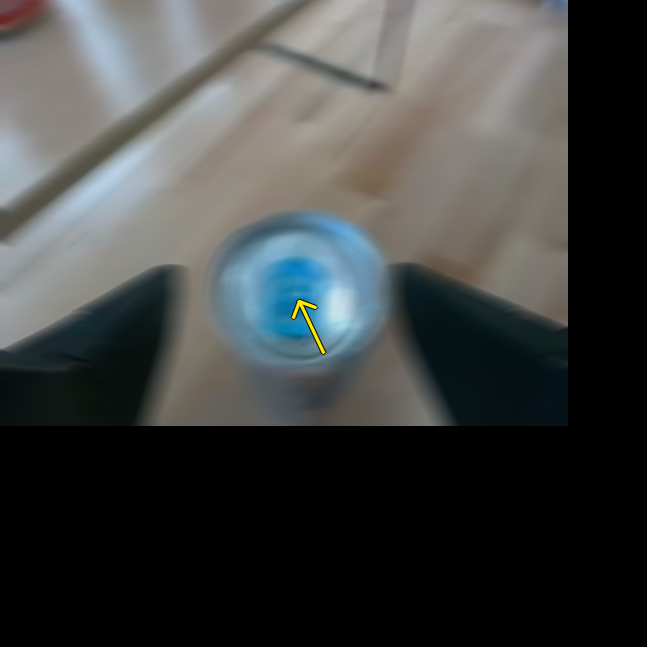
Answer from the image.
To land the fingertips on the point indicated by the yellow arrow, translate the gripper 0.1 inches to the right, 0.2 inches down and 0.1 inches back.
